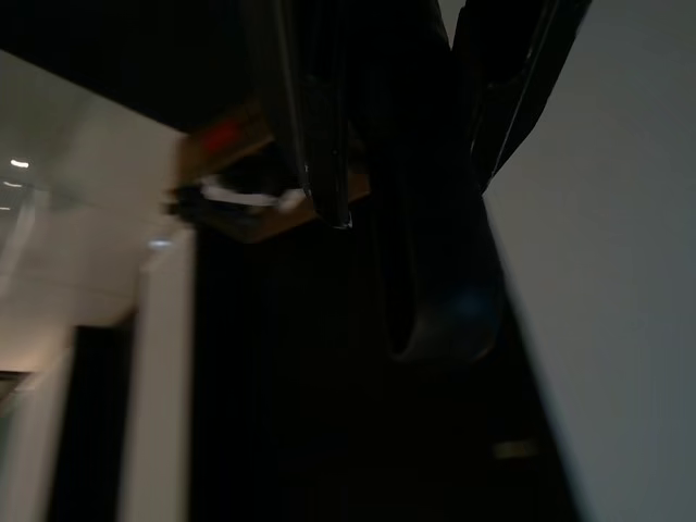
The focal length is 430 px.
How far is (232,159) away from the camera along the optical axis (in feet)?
2.739

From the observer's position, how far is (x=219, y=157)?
2.811 feet

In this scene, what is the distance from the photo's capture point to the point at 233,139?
853mm

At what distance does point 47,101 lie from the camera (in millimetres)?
833

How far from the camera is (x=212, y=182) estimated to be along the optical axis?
0.861 m

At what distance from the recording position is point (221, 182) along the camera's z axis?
860 millimetres

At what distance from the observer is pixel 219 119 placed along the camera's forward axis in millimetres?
895

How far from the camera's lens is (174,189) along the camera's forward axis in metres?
0.890
